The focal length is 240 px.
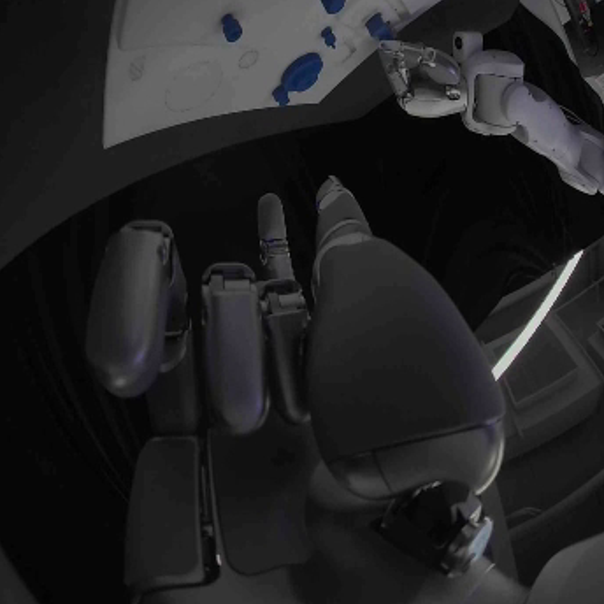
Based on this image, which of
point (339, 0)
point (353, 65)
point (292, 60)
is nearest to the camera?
point (339, 0)

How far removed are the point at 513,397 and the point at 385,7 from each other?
8.817 ft

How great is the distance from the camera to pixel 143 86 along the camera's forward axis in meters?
0.135

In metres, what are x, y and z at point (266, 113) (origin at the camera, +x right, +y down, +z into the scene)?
(-0.067, -0.253, 0.346)

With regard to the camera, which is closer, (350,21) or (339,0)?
(339,0)

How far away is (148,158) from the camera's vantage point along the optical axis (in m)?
0.246

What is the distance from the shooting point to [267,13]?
131 mm

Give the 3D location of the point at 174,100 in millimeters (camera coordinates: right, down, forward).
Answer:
(-131, -152, 180)

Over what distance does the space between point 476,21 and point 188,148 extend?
65.8 centimetres

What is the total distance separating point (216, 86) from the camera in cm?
20.1

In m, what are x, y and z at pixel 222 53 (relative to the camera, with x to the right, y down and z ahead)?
(-0.078, -0.174, 0.158)

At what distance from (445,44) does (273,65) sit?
0.505 meters

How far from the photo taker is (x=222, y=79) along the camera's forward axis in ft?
0.640

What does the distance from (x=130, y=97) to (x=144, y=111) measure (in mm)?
29

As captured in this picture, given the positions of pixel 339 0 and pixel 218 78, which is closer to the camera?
pixel 339 0

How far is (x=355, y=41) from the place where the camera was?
0.237 meters

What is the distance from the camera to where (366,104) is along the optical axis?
0.614 m

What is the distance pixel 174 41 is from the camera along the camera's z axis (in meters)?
0.107

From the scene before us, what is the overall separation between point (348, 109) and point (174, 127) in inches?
21.83

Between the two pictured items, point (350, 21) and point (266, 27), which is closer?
point (266, 27)

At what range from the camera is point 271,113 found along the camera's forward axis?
0.356 metres

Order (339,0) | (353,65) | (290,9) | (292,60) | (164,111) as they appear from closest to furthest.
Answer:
(339,0)
(290,9)
(164,111)
(292,60)
(353,65)

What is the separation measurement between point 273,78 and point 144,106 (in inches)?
6.49
